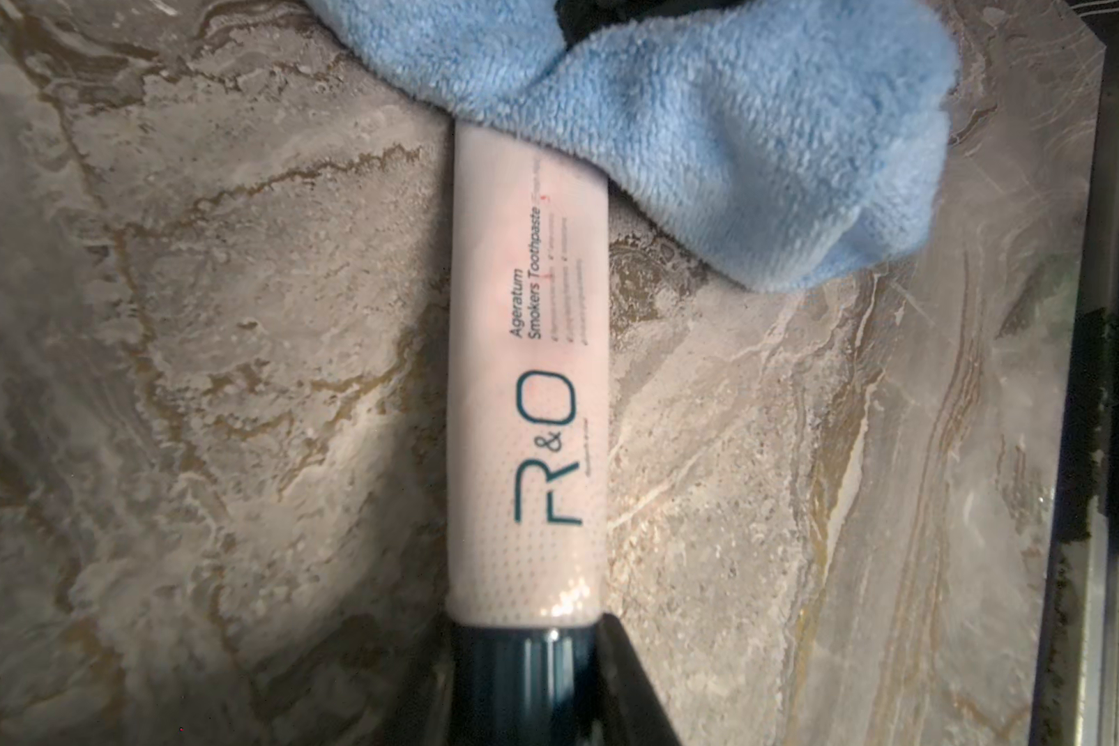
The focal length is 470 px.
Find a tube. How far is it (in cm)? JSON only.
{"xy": [528, 346], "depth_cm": 9.9}
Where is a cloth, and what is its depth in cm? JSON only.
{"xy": [760, 116], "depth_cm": 11.2}
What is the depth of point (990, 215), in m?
0.226
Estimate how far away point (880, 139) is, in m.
0.105
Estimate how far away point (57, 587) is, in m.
0.088
